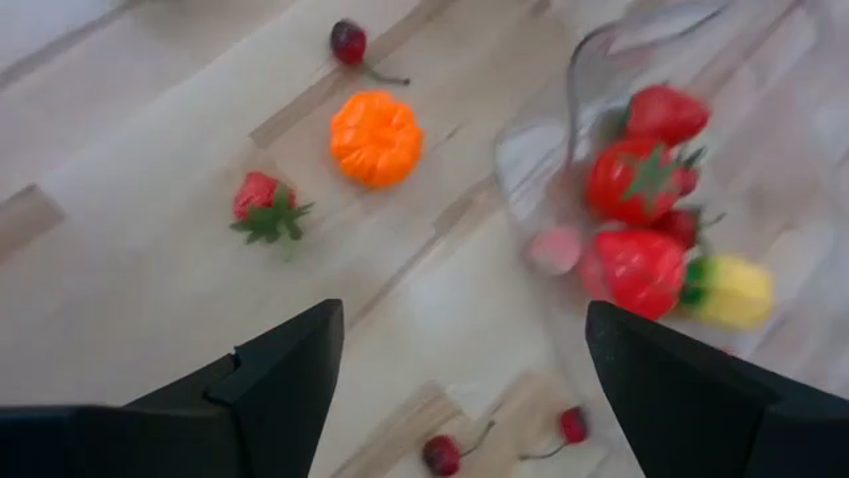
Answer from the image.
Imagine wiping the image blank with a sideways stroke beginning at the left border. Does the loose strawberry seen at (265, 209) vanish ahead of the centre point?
Yes
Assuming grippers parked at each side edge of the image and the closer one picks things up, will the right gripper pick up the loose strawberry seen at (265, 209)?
No
